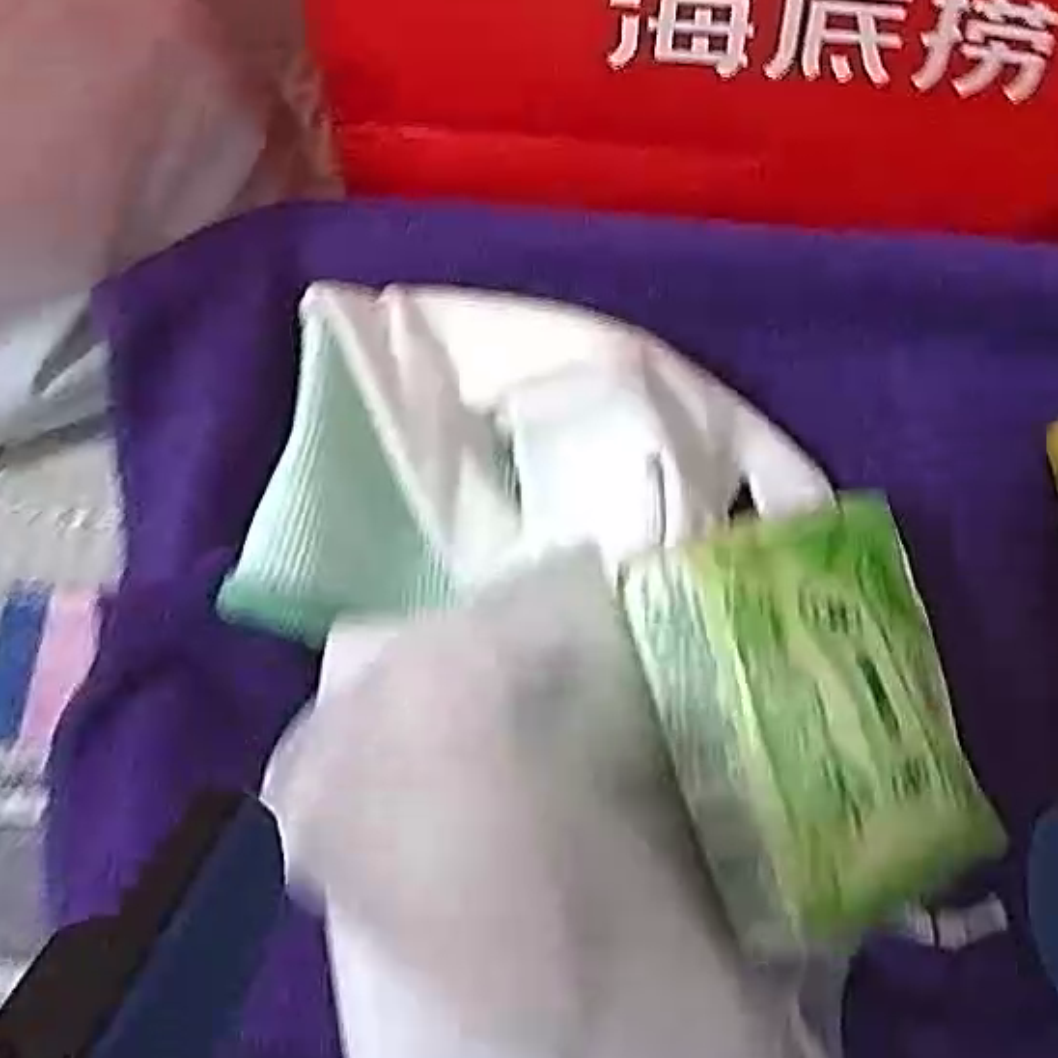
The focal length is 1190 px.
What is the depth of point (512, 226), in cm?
27.1
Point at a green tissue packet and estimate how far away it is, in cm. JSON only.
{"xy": [788, 640], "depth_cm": 20.5}
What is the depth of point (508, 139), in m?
0.266
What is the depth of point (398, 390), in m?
0.217
